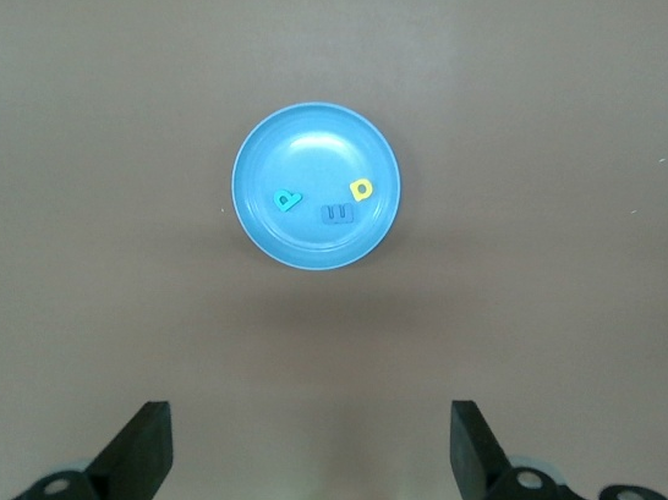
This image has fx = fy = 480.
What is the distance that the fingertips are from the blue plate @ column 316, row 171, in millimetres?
About 428 mm from the blue plate @ column 316, row 171.
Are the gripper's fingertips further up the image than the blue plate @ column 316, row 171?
No.
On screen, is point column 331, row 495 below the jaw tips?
Yes.
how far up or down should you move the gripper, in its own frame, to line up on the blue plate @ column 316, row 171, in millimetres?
It's 99 mm up.
